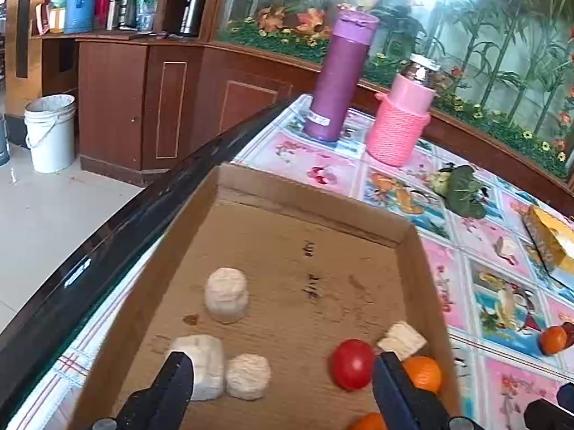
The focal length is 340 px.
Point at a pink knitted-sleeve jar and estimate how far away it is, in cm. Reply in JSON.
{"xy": [402, 121], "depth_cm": 47.2}
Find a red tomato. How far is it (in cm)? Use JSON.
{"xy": [352, 364], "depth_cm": 20.0}
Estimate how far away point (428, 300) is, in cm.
26.2
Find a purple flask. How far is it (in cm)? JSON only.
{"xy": [341, 77], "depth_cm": 46.0}
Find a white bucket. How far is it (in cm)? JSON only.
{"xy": [50, 132], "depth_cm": 135.0}
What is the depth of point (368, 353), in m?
0.21
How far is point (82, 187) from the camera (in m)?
1.48
